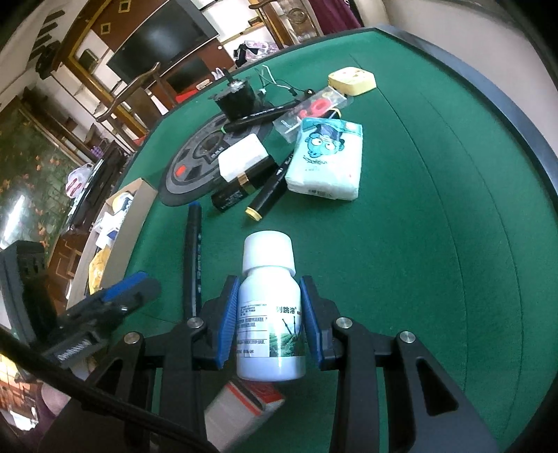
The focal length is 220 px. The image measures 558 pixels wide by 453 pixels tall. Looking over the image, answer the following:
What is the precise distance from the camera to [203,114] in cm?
45.1

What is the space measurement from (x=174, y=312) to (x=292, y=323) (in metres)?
0.154

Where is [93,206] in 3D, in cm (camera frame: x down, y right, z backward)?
(-18.0, -140.0, -129.1)

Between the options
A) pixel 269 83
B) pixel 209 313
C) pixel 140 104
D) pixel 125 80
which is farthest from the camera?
pixel 125 80

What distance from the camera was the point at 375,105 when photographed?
0.203 metres

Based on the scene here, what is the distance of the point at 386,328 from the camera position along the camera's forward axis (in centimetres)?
10.6

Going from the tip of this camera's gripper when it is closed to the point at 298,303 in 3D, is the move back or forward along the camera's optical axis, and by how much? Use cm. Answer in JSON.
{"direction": "back", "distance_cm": 3.0}

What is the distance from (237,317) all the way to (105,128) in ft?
11.488

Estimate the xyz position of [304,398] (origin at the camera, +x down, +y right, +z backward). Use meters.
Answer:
(0.108, 0.023, -0.104)

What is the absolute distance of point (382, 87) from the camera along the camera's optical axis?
215mm

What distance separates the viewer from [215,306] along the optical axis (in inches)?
3.54

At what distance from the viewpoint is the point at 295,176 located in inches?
6.32

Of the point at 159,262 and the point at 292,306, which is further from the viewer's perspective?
the point at 159,262

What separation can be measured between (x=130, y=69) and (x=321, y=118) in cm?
270.3

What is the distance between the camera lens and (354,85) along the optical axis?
21.5cm

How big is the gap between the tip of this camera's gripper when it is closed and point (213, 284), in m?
0.079

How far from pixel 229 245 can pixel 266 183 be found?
0.223 feet

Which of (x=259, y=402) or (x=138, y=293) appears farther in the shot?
(x=138, y=293)

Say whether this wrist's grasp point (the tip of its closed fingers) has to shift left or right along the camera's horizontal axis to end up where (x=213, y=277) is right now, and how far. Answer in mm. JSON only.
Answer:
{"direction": "left", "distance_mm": 52}

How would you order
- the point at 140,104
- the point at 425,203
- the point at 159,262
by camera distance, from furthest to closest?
the point at 140,104 > the point at 159,262 > the point at 425,203

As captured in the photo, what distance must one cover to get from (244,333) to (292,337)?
22 millimetres

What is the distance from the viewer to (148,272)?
0.797 feet

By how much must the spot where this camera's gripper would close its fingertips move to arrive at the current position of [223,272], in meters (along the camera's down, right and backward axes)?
(0.003, -0.042, -0.059)

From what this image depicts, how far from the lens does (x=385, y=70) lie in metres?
0.234

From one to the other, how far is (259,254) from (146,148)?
0.658m

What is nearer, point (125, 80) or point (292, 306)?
point (292, 306)

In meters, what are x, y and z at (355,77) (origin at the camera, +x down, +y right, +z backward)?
(-0.201, 0.115, -0.217)
